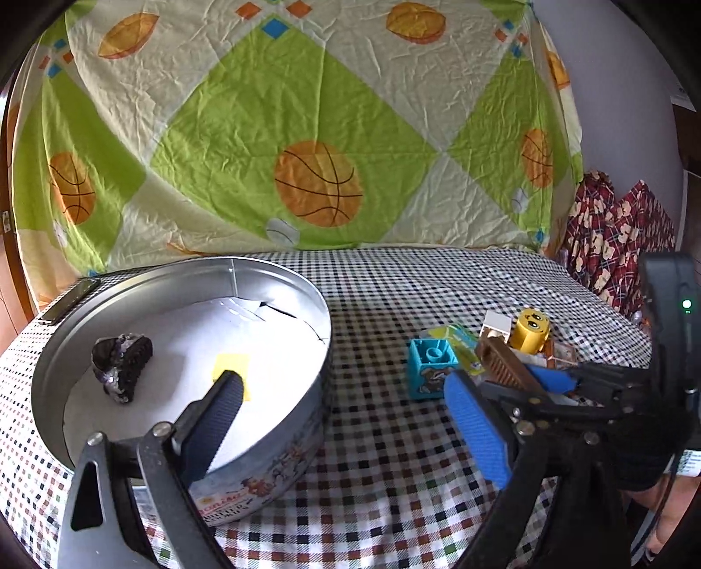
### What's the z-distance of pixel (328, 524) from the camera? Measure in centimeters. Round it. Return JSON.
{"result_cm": 11}

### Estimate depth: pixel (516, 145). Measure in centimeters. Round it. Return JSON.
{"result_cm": 45}

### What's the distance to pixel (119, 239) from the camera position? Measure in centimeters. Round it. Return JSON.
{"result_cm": 38}

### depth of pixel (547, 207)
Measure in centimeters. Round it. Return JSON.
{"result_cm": 52}

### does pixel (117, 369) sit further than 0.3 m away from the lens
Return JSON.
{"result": false}

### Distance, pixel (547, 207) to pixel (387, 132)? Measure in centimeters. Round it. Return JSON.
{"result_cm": 48}

